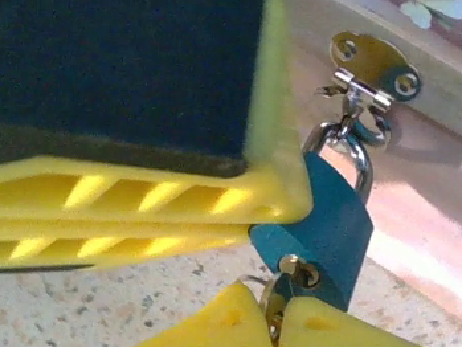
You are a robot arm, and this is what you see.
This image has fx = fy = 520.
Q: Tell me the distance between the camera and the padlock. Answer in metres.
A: 0.09 m
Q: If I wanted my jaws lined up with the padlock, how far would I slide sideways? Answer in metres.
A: right by 0.01 m
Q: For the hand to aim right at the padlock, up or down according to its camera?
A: up
